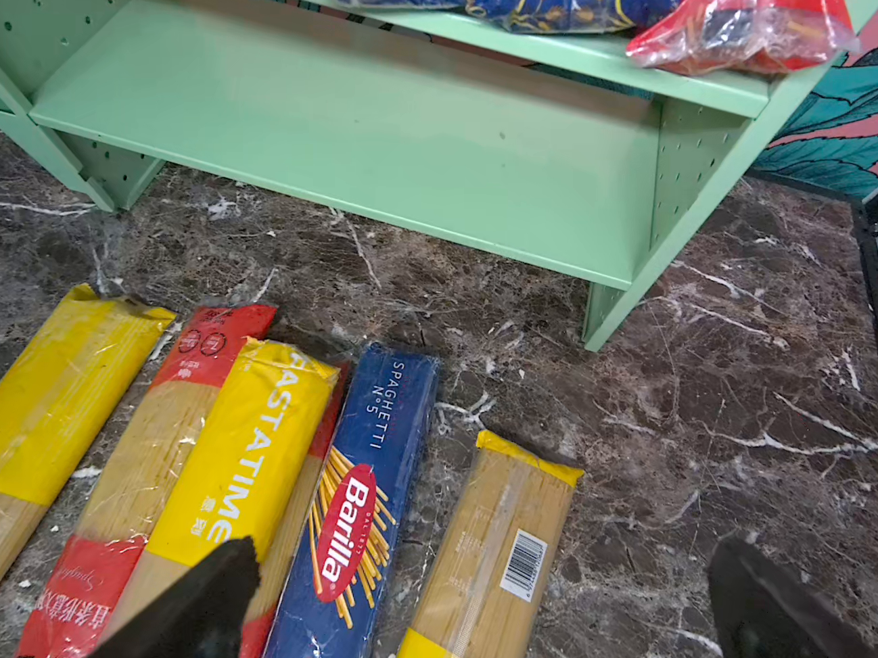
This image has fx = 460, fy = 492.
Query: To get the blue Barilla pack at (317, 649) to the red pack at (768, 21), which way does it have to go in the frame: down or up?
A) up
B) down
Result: A
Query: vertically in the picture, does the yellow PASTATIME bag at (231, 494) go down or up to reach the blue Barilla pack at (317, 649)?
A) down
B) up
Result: A
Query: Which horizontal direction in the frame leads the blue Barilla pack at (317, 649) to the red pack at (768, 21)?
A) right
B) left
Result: A
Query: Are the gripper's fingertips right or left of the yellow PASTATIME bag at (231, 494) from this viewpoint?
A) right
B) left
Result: A
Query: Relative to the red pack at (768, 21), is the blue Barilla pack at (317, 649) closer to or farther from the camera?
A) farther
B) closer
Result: A
